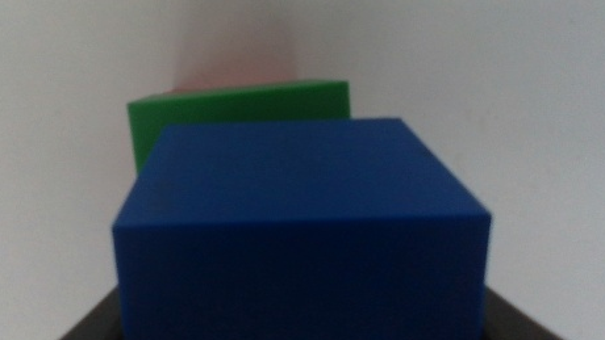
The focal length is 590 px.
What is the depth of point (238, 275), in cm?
9.0
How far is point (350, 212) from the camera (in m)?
0.09
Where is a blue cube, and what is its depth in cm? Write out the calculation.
Location: (299, 256)
Endpoints: (116, 262), (486, 257)
Apparent size = sqrt((486 - 116)^2 + (262 - 257)^2) = 370 px
True size ≈ 5.6 cm
Distance from the camera = focal length * true size / apparent size = 590 * 5.6 / 370 = 8.9 cm
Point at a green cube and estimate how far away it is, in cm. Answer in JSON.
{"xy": [241, 112], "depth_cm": 15.0}
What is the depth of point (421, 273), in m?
0.09
